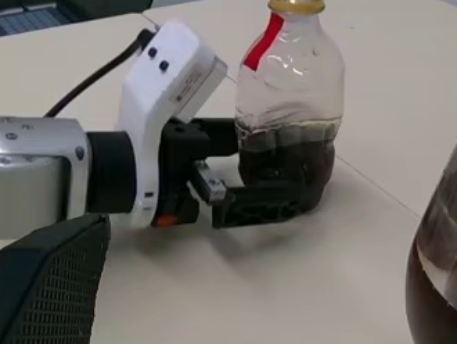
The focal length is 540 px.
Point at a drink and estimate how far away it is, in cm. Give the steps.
Location: (297, 154)
Opposite edges: (238, 166), (333, 166)
Size in the image = 333 − 238 = 95 px
Real size ≈ 6.2 cm
Distance from the camera = focal length × real size ÷ size in the image = 540 × 6.2 ÷ 95 = 35.2 cm
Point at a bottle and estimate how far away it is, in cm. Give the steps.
Location: (291, 78)
Opposite edges: (237, 88), (342, 93)
Size in the image = √((342 − 237)² + (93 − 88)²) = 105 px
Real size ≈ 6.4 cm
Distance from the camera = focal length × real size ÷ size in the image = 540 × 6.4 ÷ 105 = 32.9 cm
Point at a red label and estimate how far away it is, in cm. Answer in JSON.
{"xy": [276, 22], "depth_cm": 30.4}
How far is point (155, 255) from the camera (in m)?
0.325
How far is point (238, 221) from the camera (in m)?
0.323
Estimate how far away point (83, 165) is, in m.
0.275
